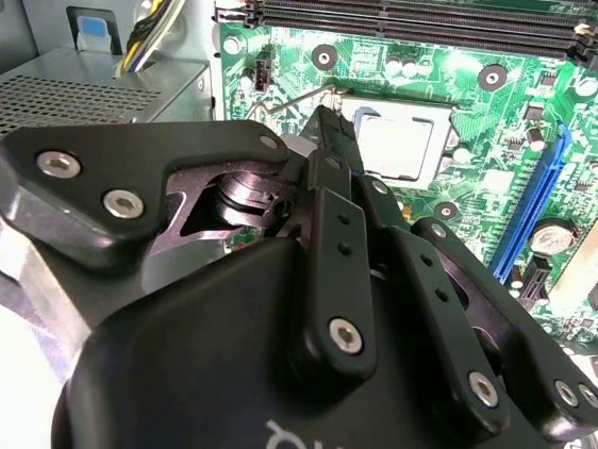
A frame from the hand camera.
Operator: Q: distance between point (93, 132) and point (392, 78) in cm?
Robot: 14.7 centimeters
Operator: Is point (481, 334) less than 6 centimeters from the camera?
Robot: no
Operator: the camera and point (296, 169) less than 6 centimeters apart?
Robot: no
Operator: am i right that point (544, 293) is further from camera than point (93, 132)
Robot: yes
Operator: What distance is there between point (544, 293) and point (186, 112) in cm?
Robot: 22.5 centimeters
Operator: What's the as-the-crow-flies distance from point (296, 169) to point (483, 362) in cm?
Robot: 7.4 centimeters
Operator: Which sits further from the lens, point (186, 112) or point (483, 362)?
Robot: point (186, 112)
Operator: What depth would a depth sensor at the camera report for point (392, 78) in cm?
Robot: 19.3 centimeters
